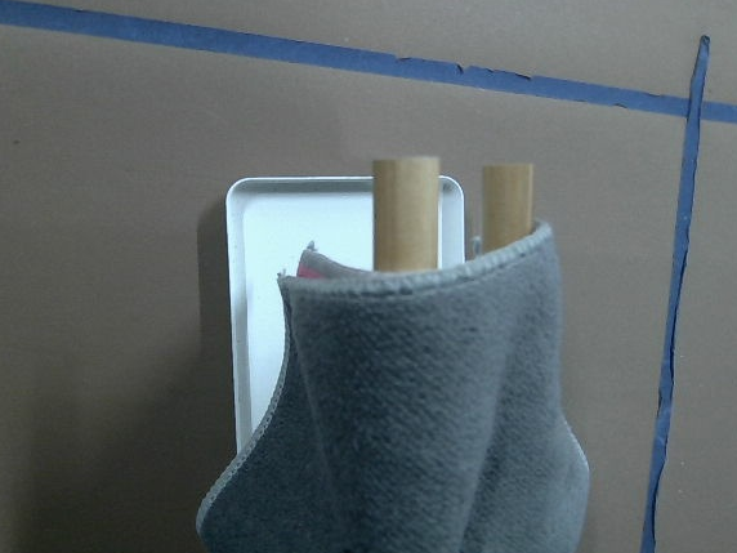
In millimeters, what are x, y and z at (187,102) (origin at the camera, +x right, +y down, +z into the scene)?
(-76, -73, 251)

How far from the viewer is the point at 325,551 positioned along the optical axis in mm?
144

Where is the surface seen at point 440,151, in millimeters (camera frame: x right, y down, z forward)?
(34, -59, 283)

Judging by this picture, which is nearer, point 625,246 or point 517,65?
point 517,65

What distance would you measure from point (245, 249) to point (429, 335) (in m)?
0.174

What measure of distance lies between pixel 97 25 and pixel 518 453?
0.745 ft

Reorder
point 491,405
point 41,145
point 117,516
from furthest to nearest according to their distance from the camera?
point 117,516, point 41,145, point 491,405

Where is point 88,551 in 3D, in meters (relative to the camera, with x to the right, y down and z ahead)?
(-0.121, 0.119, 0.259)

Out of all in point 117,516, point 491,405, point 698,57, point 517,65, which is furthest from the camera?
point 698,57

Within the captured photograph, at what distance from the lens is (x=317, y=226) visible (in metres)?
0.271

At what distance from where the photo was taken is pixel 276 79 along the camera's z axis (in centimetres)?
26.0

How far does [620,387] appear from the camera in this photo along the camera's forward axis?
323 millimetres

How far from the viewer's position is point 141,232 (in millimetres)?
252

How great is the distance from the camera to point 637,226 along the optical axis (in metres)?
0.316

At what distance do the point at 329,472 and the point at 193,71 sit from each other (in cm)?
19.1

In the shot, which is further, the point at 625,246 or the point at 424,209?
the point at 625,246

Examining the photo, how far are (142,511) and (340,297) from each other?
0.211 meters

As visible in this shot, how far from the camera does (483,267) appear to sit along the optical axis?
0.105 meters

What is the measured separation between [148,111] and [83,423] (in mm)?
134

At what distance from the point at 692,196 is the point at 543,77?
108 millimetres

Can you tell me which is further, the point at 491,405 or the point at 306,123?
the point at 306,123

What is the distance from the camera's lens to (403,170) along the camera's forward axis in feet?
0.409

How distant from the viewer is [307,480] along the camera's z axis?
14.3cm
